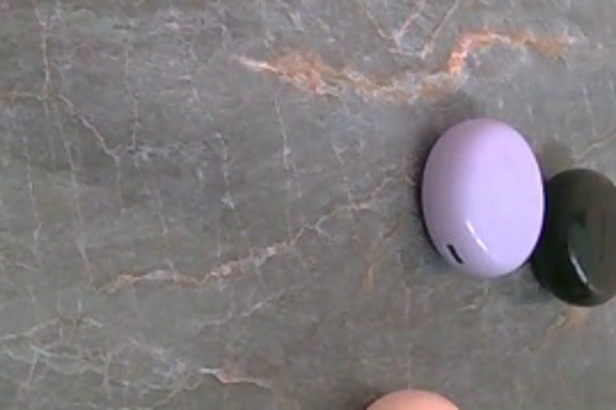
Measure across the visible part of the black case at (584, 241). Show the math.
Actual size: about 4.7 cm
Opposite edges: (570, 304), (599, 175)
Size in the image = sqrt((599 - 570)^2 + (304 - 175)^2) = 132 px
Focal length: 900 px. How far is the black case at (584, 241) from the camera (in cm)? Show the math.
Depth = focal length * actual size / size in the image = 900 * 4.7 / 132 = 32.0 cm
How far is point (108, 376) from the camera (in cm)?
19.8
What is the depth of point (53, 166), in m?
0.194
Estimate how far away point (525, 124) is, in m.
0.327
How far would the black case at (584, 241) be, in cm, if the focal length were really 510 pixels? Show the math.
Depth = focal length * actual size / size in the image = 510 * 4.7 / 132 = 18.2 cm
